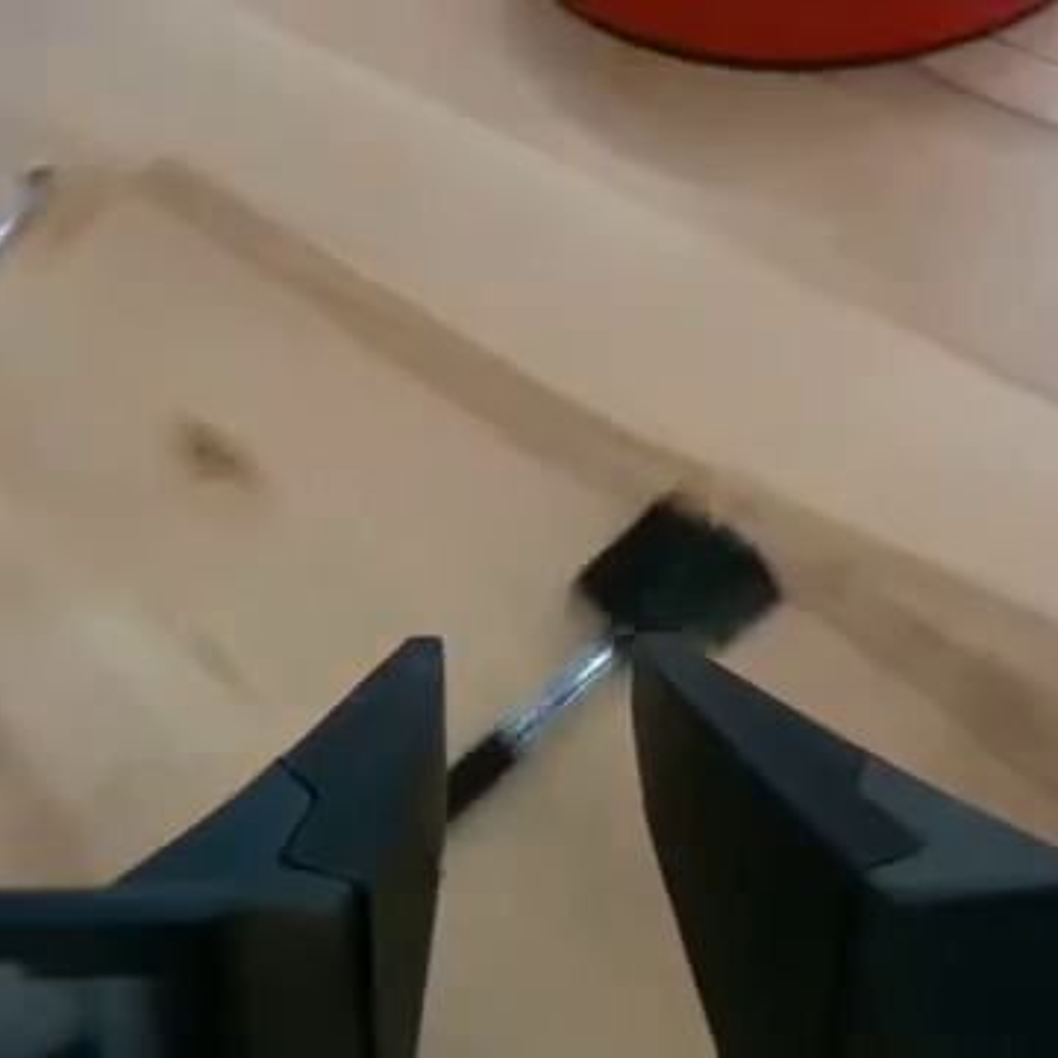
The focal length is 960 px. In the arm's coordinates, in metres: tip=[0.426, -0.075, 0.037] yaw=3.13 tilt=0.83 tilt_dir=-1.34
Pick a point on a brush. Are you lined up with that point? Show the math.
Brush: pixel (677, 583)
Going straight down, the gripper lands at: (603, 755)
Gap right in the picture: about 0.014 m
Gap up in the picture: about 0.027 m
Picture right, in the arm's axes = (cos(yaw), sin(yaw)) = (cos(3.13), sin(3.13)) = (-1.000, 0.012)
Picture up, in the arm's axes = (-sin(yaw), cos(yaw)) = (-0.012, -1.000)
Move = gap right * picture right + gap up * picture up = 0.014 * (-1.000, 0.012) + 0.027 * (-0.012, -1.000) = (-0.014, -0.027) m
New position = tip + move = (0.426, -0.075) + (-0.014, -0.027) = (0.412, -0.102) m
Length of the move = sqrt((-0.014)^2 + (-0.027)^2) = 0.030 m
Lined up (within 0.02 m)? 0.030 >= 0.02, so no
